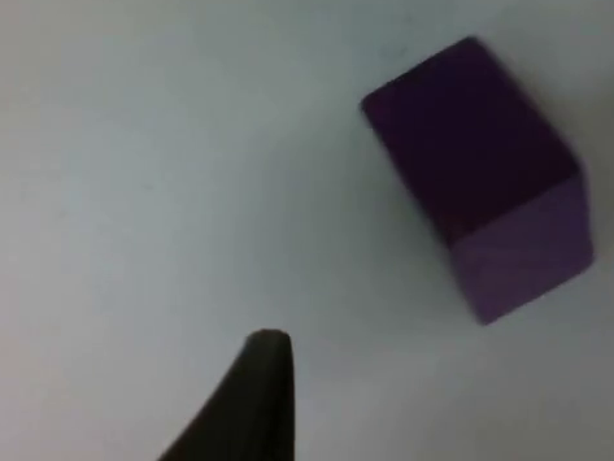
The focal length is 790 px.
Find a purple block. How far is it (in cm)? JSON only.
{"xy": [493, 175], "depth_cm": 15.8}
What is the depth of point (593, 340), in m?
0.19
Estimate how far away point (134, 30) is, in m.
0.17
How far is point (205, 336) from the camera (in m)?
0.18
